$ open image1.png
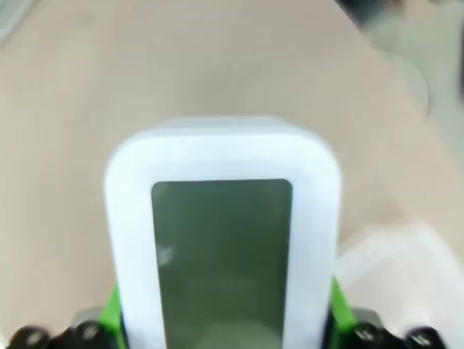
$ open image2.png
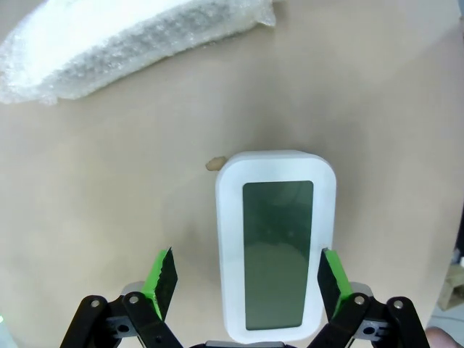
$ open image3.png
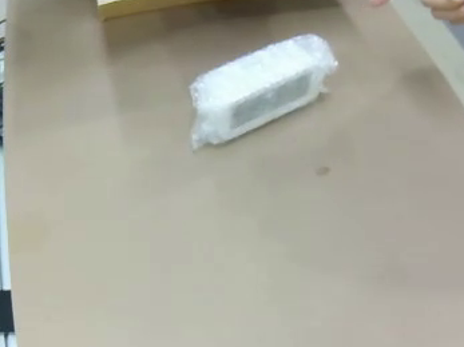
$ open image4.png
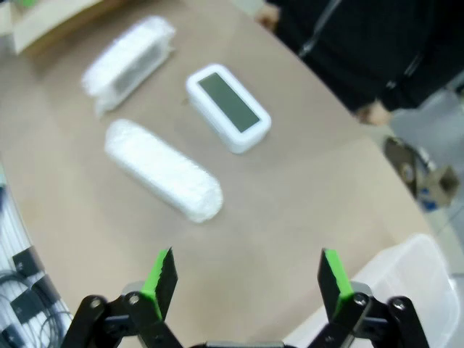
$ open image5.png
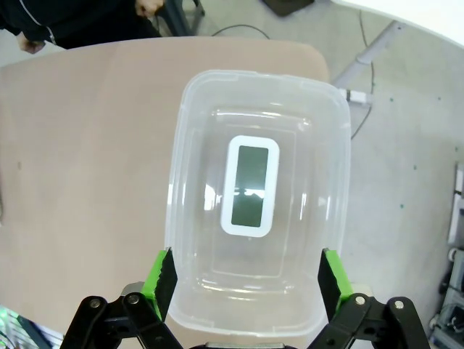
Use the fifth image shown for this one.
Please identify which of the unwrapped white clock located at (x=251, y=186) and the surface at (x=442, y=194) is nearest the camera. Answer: The unwrapped white clock located at (x=251, y=186)
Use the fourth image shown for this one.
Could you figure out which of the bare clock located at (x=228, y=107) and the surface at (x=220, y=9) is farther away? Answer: The surface at (x=220, y=9)
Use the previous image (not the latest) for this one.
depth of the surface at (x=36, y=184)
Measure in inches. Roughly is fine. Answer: 14 inches
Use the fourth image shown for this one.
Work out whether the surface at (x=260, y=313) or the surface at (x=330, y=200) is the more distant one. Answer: The surface at (x=330, y=200)
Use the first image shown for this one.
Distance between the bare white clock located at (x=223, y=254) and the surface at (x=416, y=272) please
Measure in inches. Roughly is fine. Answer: 13 inches
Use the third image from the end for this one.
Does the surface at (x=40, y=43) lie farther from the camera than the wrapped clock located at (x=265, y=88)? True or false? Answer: True
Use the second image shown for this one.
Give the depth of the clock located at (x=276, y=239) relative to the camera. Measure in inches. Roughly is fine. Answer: 6 inches
